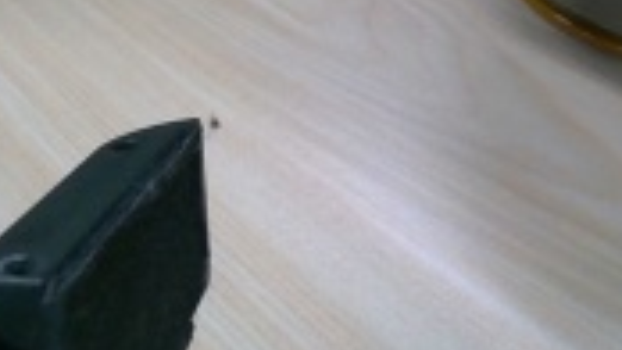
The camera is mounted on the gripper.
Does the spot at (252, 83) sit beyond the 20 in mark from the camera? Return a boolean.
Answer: false
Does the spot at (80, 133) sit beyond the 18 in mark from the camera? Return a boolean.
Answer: false
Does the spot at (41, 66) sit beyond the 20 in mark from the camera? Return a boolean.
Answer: false
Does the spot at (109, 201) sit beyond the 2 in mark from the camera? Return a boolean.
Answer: true
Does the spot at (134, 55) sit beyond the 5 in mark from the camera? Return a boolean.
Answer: true
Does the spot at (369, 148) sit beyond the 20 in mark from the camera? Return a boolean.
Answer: false
